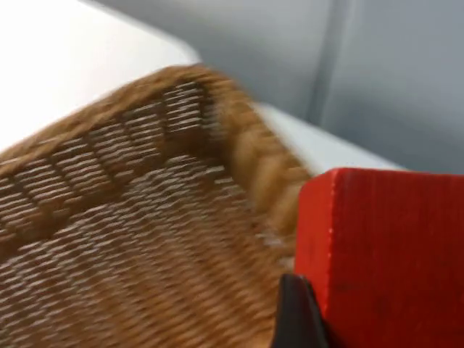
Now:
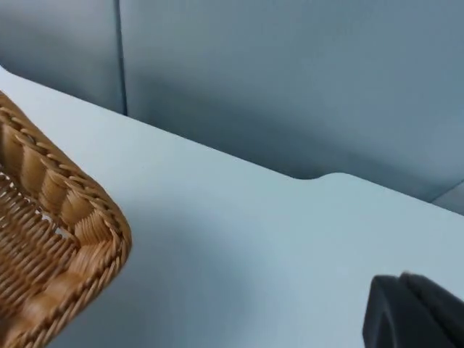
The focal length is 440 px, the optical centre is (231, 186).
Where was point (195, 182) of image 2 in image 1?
hidden
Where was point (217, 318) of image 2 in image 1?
out of view
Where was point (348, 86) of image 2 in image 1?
out of view
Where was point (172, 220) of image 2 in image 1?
hidden
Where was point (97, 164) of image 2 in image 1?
hidden
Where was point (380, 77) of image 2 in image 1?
out of view
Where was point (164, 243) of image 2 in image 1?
hidden
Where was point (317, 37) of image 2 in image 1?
out of view
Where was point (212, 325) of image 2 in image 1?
out of view
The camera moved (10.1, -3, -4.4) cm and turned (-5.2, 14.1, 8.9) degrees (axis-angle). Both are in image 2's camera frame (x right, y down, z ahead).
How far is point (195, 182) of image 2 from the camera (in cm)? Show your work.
Same point in image 1: hidden, so can't triangulate
Estimated depth ≈ 45.8 cm
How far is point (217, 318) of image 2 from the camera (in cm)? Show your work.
Same point in image 1: out of view, so can't triangulate
Estimated depth ≈ 40.7 cm
